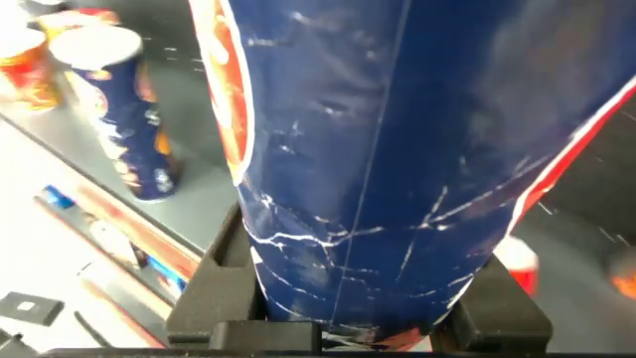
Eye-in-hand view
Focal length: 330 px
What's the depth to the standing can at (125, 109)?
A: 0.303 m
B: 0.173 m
A: 0.303 m
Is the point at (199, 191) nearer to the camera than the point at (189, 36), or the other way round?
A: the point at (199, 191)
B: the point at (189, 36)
A: the point at (199, 191)
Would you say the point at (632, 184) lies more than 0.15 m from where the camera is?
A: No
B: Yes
B: Yes
